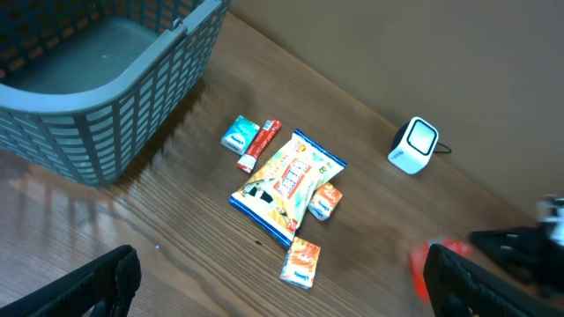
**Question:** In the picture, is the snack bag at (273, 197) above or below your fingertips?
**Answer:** above

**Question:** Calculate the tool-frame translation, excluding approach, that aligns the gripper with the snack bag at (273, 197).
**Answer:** 1.6 centimetres left and 22.9 centimetres down

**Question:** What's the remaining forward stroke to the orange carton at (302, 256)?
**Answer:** approx. 30.3 centimetres

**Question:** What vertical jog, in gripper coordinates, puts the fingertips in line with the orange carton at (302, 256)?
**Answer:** 30.1 centimetres down

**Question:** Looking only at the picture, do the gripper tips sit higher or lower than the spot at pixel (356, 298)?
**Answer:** higher

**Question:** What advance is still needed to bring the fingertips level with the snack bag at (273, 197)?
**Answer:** approx. 38.0 centimetres

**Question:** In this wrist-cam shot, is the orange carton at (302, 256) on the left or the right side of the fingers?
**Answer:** right

